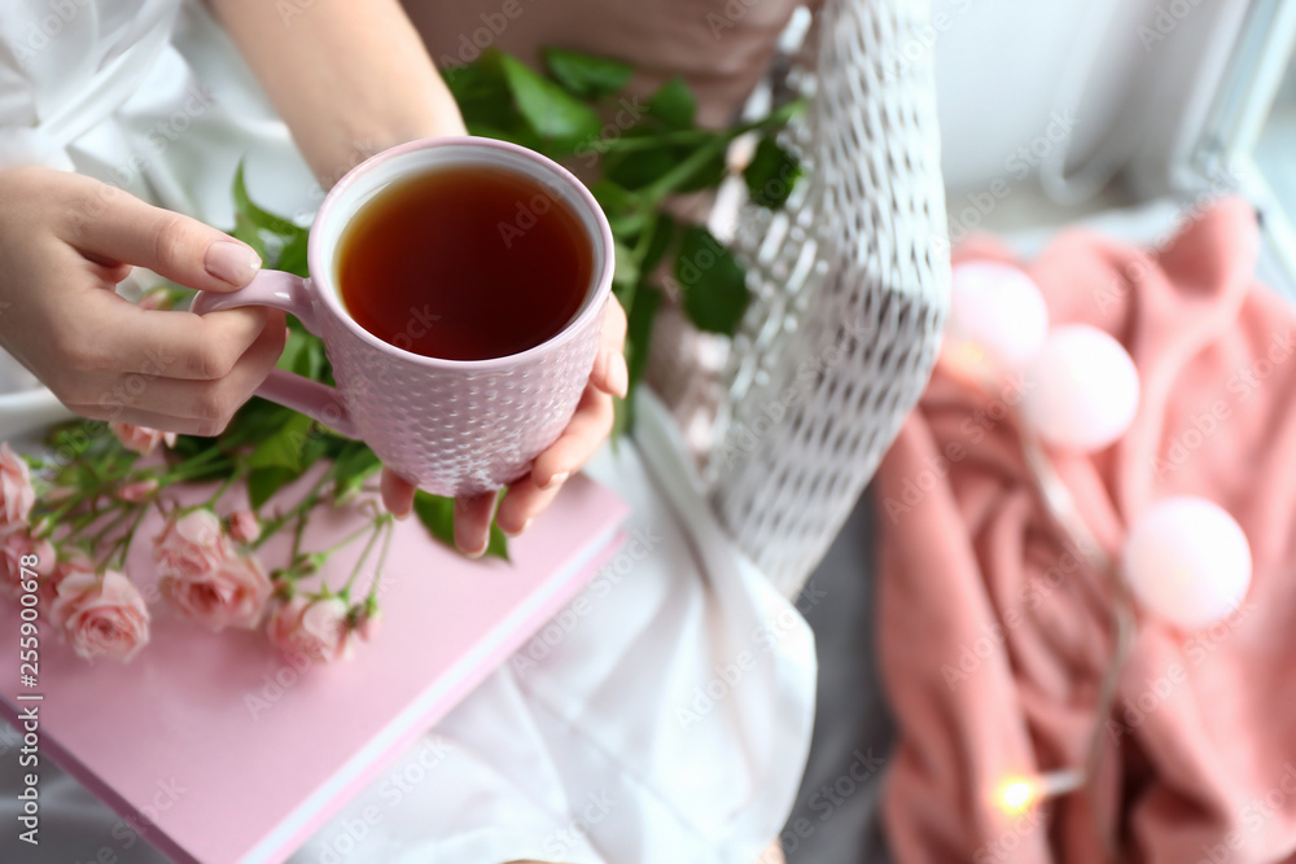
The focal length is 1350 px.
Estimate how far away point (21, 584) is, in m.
0.526
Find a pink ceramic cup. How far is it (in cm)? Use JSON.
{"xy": [433, 390], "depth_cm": 36.9}
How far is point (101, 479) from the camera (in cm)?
54.0
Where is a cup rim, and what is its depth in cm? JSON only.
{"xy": [446, 363], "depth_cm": 35.7}
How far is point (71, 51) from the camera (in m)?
0.526
